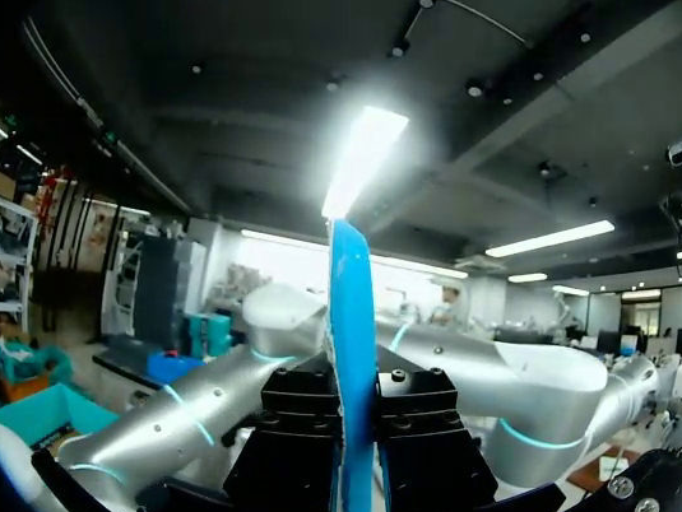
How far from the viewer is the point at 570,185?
2.288m

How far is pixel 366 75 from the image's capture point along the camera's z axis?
188.2 cm

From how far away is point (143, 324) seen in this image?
1.497 metres

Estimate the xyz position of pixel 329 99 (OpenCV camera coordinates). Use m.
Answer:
(-0.129, -1.483, 2.262)

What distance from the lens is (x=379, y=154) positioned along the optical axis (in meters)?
2.059

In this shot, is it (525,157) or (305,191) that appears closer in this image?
(525,157)

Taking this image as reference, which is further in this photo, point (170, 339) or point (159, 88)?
point (159, 88)

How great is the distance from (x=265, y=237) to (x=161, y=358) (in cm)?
460.7

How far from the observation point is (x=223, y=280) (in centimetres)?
542.2

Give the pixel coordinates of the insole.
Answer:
(355,359)

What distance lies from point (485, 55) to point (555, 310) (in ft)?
20.162

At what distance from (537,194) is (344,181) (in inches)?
91.20

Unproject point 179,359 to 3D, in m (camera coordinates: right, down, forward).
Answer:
(-0.891, 0.565, 1.201)

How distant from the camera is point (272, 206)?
524.7cm

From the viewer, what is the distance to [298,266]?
5575mm

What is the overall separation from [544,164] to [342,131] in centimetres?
229.2

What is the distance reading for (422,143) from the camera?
252.2cm
